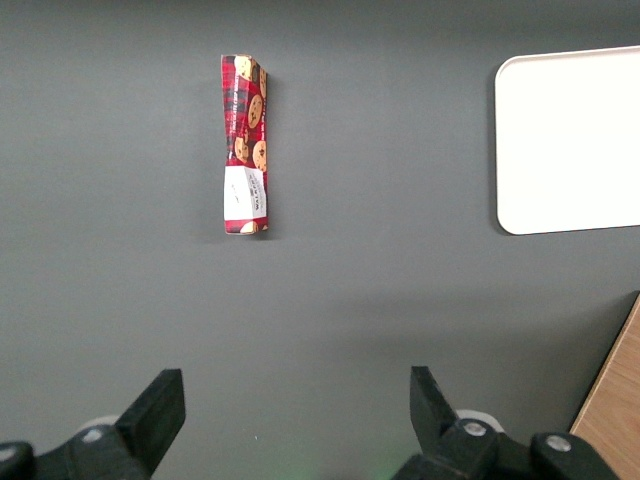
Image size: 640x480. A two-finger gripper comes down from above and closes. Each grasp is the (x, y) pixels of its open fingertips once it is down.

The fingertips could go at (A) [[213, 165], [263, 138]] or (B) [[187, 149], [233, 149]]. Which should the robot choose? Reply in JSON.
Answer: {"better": "A", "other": "finger_hits_object"}

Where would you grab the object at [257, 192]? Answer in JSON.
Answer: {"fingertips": [[214, 173], [266, 172]]}

